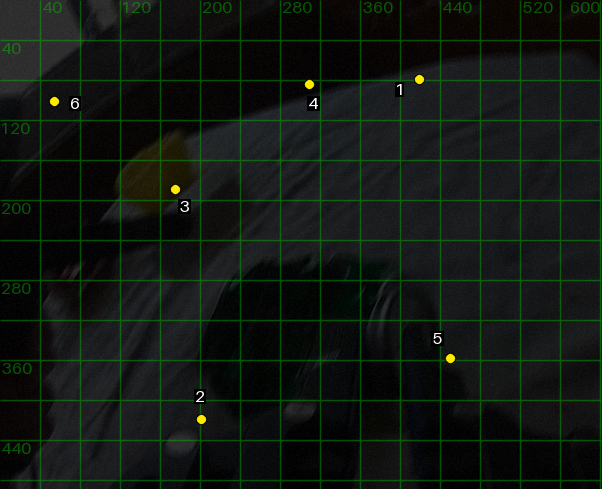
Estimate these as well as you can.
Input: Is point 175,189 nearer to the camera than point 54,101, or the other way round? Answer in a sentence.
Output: Point 175,189 is nearer the lens.
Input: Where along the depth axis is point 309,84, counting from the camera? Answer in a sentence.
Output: It's about 1.368m away.
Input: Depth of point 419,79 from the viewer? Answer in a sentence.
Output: The camera is 0.407m from point 419,79.
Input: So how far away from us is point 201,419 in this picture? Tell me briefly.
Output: 0.201m, roughly.
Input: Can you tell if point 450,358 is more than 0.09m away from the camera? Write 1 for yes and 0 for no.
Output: 1
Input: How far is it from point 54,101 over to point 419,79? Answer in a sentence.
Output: I get 1.673m.
